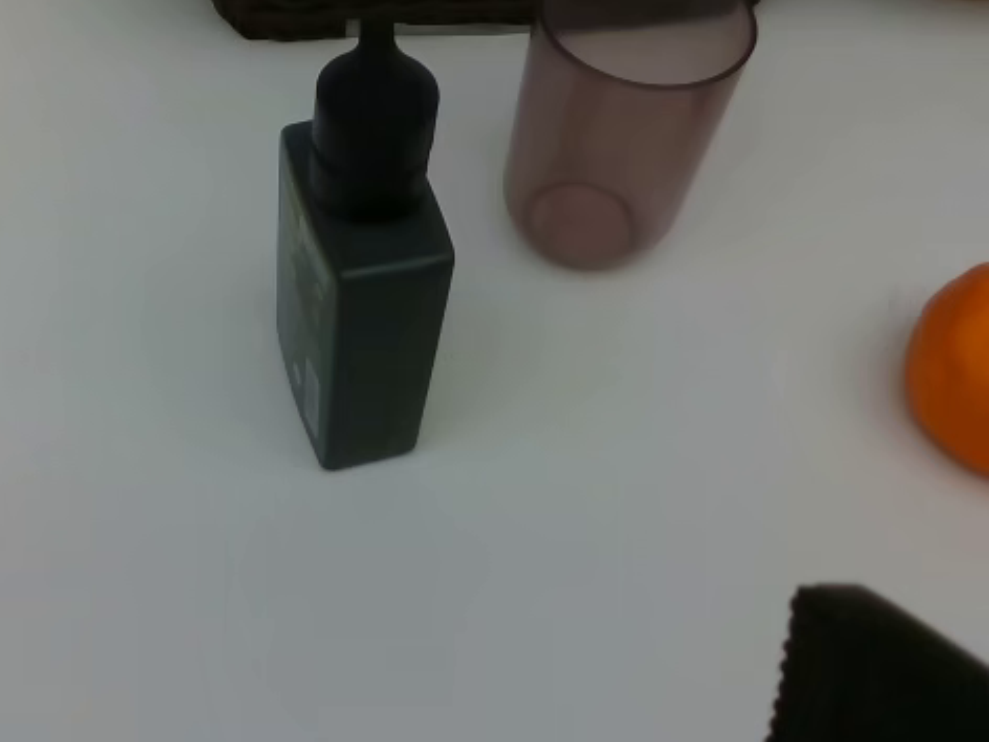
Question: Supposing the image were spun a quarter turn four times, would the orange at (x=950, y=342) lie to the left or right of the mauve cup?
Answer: right

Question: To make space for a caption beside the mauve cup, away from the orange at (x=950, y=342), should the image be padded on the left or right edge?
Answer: left

